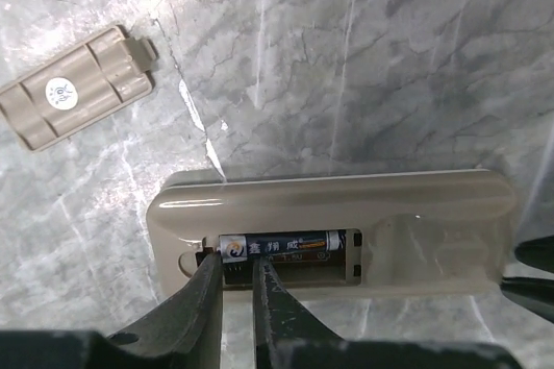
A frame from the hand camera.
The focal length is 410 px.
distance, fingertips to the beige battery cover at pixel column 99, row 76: 8 centimetres.
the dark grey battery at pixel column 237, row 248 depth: 15 centimetres.
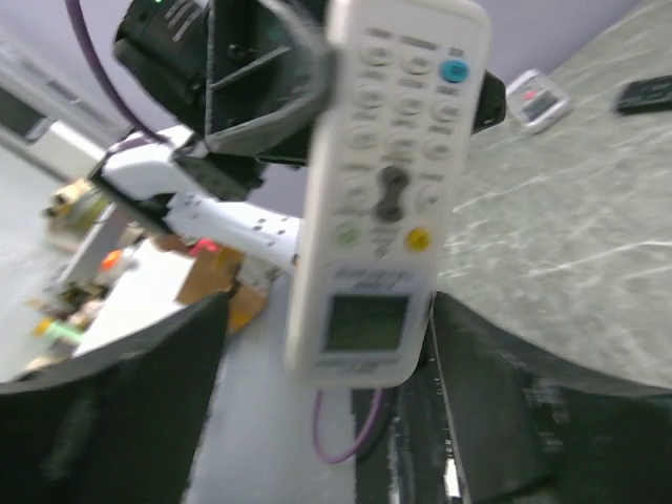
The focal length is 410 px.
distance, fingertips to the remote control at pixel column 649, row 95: 44 centimetres.
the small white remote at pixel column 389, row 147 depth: 12 centimetres.
